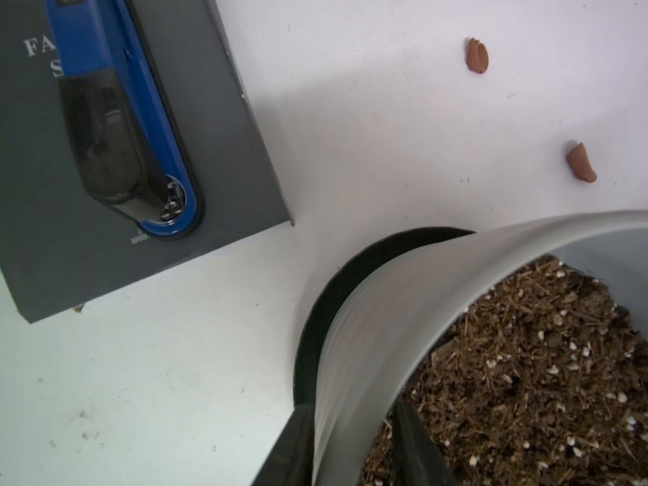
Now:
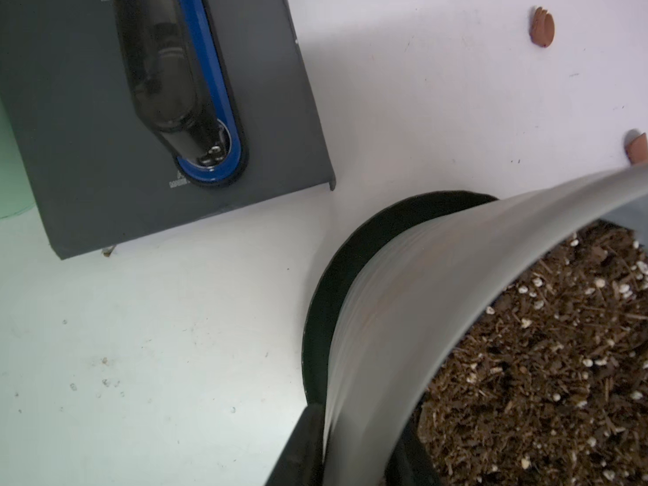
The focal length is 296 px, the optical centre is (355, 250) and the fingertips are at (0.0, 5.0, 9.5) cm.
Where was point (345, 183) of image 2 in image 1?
[305, 218]
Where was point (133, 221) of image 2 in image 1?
[98, 279]
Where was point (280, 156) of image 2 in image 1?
[235, 203]
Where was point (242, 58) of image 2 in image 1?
[192, 117]
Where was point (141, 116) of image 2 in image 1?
[90, 193]
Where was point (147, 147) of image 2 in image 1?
[102, 213]
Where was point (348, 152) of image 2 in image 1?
[306, 189]
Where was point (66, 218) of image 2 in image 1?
[33, 284]
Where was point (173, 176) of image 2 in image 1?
[133, 233]
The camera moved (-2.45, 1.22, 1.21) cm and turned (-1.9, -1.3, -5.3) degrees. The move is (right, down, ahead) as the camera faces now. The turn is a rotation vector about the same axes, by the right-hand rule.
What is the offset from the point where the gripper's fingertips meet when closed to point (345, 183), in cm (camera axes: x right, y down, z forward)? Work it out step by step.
Match in image 1: (305, 218)
Lens distortion: small
Corrected for the turn = (305, 218) rotated by (1.9, 1.3, 5.3) degrees = (315, 204)
Shift in x = 315 − 345 = -30 px
Pixels from centre = 315 − 355 = -40 px
Depth = (focal length × move right − pixels from centre × move ahead) ÷ shift = (296 × (-2.45) − (-40) × 1.21) ÷ (-30) = (-725.2 − (-48.4)) ÷ (-30) = -676.8 ÷ (-30) = 22.6 cm
Right of the camera ≈ -0.8 cm
Down from the camera ≈ -4.8 cm
From the fingertips = (right, down, depth) − fingertips = (-0.8, -4.8, 22.6) − (0.0, 5.0, 9.5) = (-0.8, -9.8, 13.1) cm
Between the fingers? no
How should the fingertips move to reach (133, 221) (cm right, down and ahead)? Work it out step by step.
Match in image 1: (98, 279)
Lens distortion: small, but non-square pixels can throw off triangulation
Estimated depth ≈ 17.5 cm
Right of the camera = (x − centre x) × depth ÷ focal length = (133 − 355) × 17.5 ÷ 296 = -13.1 cm
Down from the camera = (y − centre y) × depth ÷ focal length = (221 − 250) × 17.5 ÷ 296 = -1.7 cm
From the fingertips = (right, down, depth) − fingertips = (-13.1, -1.7, 17.5) − (0.0, 5.0, 9.5) = (-13.1, -6.7, 8.0) cm
Between the fingers? no
